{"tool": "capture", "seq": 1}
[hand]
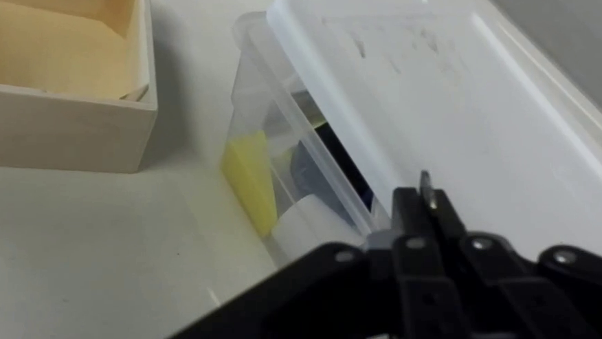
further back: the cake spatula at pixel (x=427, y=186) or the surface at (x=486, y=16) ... the surface at (x=486, y=16)
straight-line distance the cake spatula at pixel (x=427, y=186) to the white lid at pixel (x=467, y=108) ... 14 cm
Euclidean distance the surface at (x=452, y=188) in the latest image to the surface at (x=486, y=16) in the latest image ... 19 cm
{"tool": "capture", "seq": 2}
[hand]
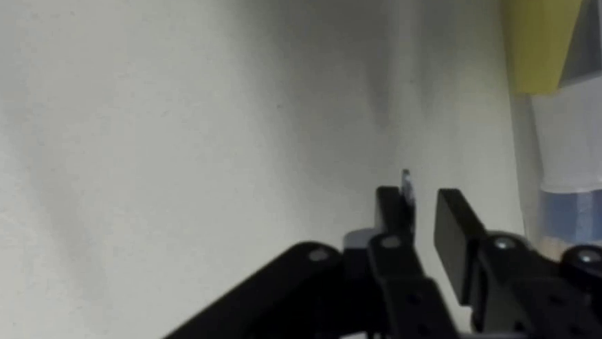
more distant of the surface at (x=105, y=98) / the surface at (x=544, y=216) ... the surface at (x=544, y=216)
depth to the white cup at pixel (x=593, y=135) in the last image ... 20 cm
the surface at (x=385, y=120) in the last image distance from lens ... 22 cm
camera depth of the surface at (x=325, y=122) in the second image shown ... 21 cm
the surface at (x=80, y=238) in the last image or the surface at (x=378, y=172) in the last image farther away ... the surface at (x=378, y=172) in the last image
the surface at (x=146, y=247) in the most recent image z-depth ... 20 cm
